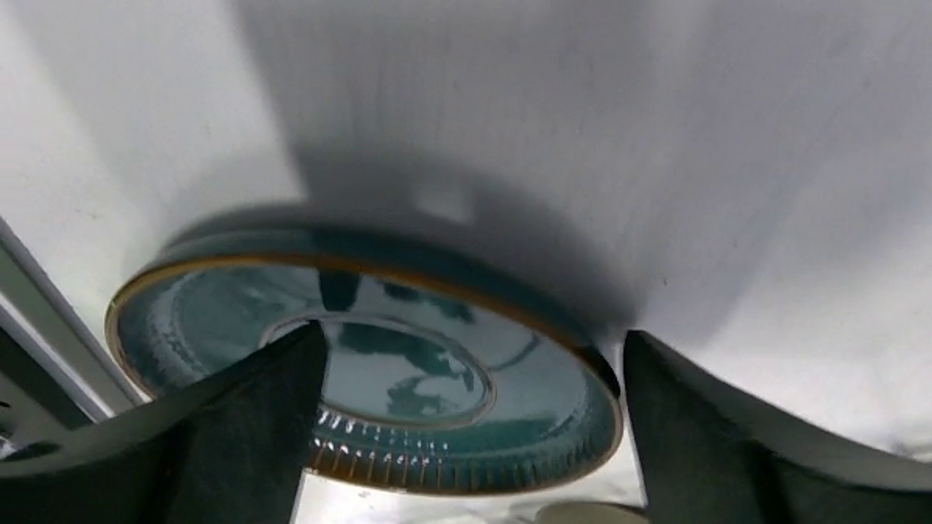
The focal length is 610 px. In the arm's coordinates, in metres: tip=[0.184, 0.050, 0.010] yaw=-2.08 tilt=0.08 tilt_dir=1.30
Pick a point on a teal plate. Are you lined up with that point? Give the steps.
Teal plate: pixel (465, 385)
Spot straight below the gripper: (473, 331)
Offset right in the image ~ -0.004 m
Offset up in the image ~ -0.032 m
Image right, in the arm's axes = (cos(yaw), sin(yaw)) = (cos(-2.08), sin(-2.08)) = (-0.487, -0.873)
Image up, in the arm's axes = (-sin(yaw), cos(yaw)) = (0.873, -0.487)
Move = offset right * image right + offset up * image up = -0.004 * (-0.487, -0.873) + (-0.032) * (0.873, -0.487) = (-0.026, 0.019) m
Goal = tip + move = (0.184, 0.050) + (-0.026, 0.019) = (0.158, 0.069) m
Distance to move = sqrt((-0.026)**2 + 0.019**2) = 0.032 m
Lined up (within 0.02 m)? 0.032 >= 0.02, so no
